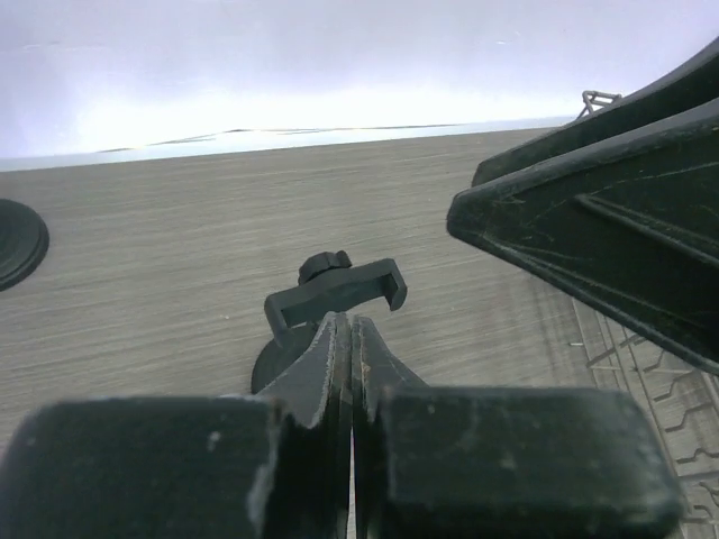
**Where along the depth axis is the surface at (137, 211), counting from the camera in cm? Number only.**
49.1

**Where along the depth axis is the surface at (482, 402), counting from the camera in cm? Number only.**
3.4

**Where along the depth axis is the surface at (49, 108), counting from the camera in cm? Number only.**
49.8

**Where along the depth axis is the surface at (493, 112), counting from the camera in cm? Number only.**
69.3

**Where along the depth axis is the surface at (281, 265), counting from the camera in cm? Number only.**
48.4

